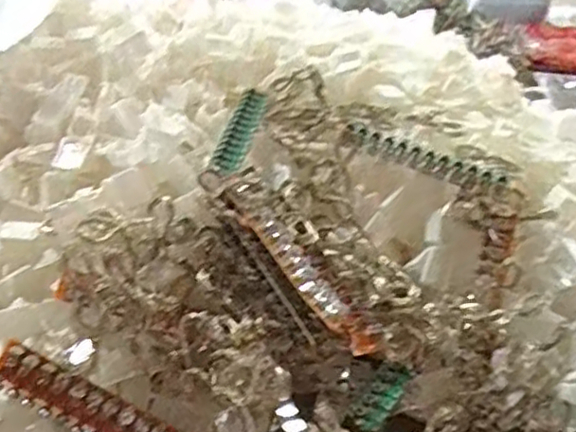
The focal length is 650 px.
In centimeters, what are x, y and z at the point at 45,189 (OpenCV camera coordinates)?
(-16.7, -1.8, 44.0)

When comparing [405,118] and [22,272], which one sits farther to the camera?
[405,118]

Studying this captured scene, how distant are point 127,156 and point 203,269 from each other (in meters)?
0.099

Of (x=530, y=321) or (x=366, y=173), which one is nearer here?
(x=530, y=321)

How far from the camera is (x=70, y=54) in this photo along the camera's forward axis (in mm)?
495

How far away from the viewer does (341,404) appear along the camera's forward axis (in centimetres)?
40.8

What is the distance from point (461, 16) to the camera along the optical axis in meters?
0.967

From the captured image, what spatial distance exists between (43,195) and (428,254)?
268 mm

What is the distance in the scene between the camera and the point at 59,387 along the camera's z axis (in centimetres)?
35.0

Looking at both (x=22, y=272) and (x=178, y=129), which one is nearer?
(x=22, y=272)

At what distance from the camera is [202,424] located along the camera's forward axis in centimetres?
38.2

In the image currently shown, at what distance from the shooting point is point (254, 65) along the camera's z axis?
576mm

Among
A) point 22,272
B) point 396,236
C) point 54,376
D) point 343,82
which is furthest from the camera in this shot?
point 343,82

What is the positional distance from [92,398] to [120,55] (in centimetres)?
28.3

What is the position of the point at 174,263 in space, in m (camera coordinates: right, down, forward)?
(-0.071, 0.030, 0.406)

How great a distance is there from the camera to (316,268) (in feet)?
1.347

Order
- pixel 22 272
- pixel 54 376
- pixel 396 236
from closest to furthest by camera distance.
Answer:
pixel 54 376 → pixel 22 272 → pixel 396 236

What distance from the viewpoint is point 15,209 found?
429 millimetres

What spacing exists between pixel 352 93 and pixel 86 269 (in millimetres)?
293

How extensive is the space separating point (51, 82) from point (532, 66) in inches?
28.78

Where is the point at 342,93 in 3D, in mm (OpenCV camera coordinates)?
(46, -105, 555)

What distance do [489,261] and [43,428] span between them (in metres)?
0.297

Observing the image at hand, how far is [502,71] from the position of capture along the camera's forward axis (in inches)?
24.99
